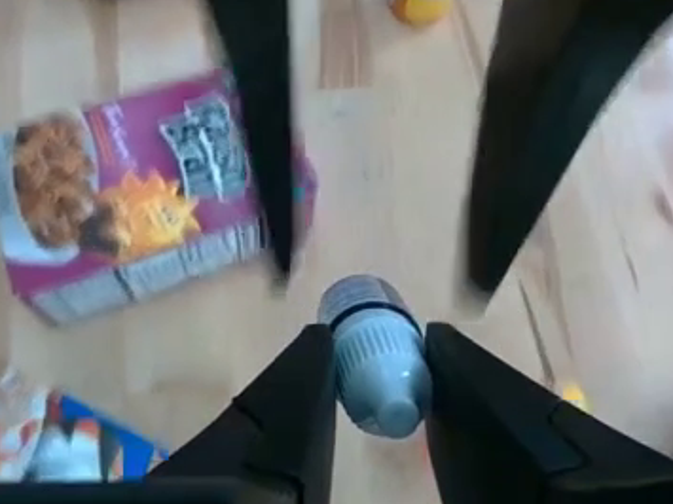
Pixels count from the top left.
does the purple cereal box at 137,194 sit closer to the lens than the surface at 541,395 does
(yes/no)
No.

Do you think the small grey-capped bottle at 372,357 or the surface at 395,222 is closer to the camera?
The nearer one is the small grey-capped bottle at 372,357.

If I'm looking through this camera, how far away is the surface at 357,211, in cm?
Looks like 29.0 cm.

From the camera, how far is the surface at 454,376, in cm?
Roughly 8.5 cm from the viewpoint.

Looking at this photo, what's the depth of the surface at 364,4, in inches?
Its depth is about 13.4 in.

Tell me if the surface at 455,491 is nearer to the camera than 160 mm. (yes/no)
Yes.

